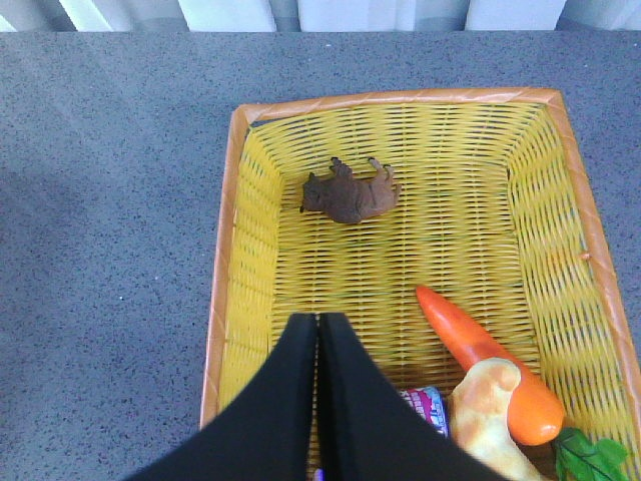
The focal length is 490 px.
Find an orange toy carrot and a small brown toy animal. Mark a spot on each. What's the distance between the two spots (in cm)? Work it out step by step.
Orange toy carrot: pixel (535, 411), depth ≈ 33.9 cm
Small brown toy animal: pixel (348, 199), depth ≈ 43.4 cm
Difference across the image ≈ 19.3 cm
Depth difference = 43.4 - 33.9 = 9.5 cm
Distance = sqrt(difference across the image^2 + depth difference^2) = sqrt(19.3^2 + 9.5^2) = 21.5 cm
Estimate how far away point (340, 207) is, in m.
0.434
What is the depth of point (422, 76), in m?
0.523
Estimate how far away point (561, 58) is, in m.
0.523
